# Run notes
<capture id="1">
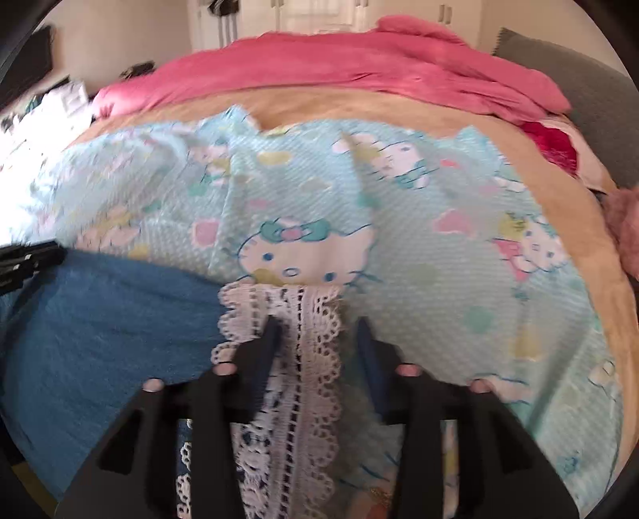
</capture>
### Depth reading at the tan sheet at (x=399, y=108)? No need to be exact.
about 42 cm

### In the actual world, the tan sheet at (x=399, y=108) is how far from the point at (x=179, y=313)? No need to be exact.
about 52 cm

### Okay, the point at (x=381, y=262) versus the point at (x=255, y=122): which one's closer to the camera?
the point at (x=381, y=262)

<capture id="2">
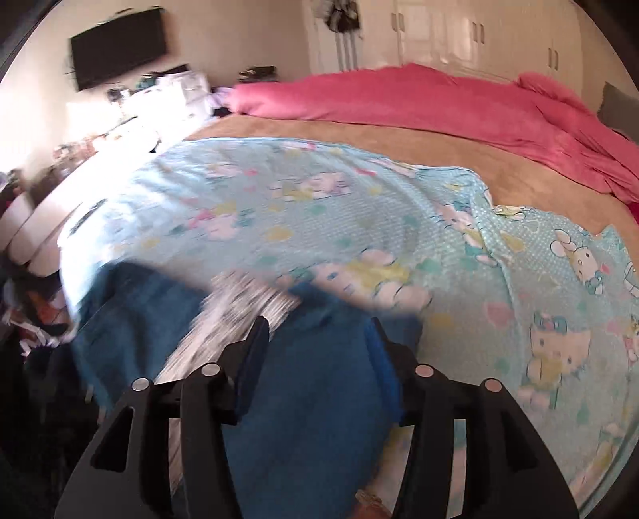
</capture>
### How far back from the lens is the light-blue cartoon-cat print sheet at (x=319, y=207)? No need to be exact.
about 32 cm

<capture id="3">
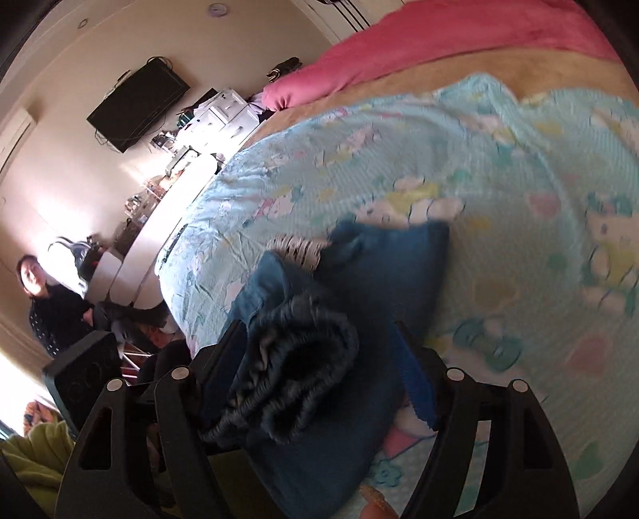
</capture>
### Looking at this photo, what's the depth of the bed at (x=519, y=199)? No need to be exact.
about 14 cm

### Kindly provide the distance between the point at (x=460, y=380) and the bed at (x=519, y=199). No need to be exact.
about 17 cm

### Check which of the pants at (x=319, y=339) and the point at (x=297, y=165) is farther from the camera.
the point at (x=297, y=165)

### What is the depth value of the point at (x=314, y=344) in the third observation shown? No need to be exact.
about 13 cm

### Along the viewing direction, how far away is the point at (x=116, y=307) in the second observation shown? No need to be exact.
about 20 cm

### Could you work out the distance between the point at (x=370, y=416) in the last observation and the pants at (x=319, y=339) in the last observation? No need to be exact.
about 6 cm

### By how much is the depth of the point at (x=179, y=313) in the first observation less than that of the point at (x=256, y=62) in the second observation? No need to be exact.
175 cm

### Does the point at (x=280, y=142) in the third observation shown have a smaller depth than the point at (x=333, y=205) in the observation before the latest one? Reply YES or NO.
NO

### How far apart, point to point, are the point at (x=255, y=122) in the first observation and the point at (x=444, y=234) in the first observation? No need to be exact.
about 26 cm

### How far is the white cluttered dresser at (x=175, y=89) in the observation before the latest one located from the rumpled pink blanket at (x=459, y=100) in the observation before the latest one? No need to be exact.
about 164 cm

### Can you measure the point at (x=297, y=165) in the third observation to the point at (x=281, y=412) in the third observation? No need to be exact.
about 42 cm

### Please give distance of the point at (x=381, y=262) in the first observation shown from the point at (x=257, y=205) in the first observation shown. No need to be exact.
about 11 cm

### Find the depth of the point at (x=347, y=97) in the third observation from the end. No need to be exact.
about 44 cm

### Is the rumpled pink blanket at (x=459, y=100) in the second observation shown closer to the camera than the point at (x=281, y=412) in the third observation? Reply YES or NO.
NO

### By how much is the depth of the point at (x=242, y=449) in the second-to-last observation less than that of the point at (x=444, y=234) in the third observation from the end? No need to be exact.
5 cm

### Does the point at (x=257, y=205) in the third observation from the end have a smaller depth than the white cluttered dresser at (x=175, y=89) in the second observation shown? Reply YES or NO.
YES

